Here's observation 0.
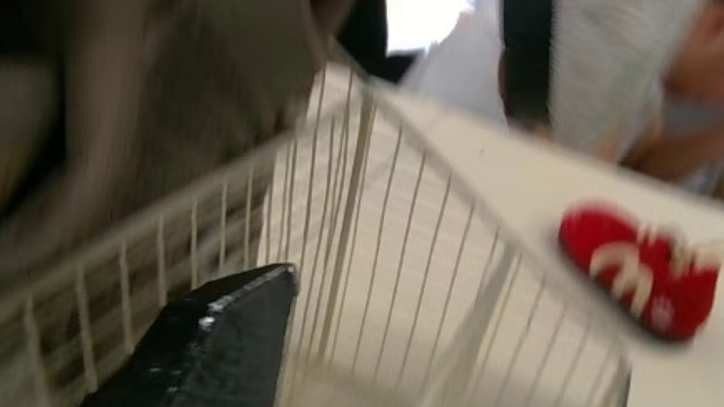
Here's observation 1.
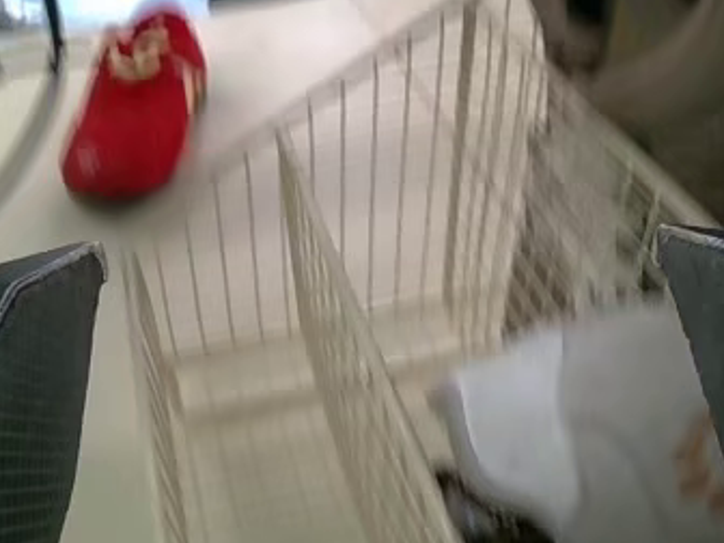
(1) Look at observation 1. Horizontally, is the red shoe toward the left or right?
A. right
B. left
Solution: B
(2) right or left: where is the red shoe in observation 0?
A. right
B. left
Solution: A
